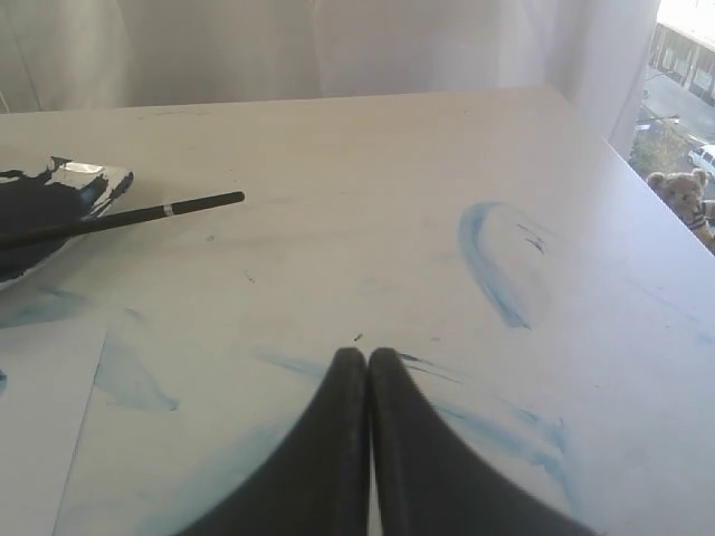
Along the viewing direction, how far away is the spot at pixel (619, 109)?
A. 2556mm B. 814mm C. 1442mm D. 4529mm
B
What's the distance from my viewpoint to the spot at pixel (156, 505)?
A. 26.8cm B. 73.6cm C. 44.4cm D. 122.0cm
A
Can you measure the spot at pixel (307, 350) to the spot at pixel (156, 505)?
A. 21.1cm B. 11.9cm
B
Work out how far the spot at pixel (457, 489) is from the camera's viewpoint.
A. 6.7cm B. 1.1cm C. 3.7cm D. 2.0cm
A
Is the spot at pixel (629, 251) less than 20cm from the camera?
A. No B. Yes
A
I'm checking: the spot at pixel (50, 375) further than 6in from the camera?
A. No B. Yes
B
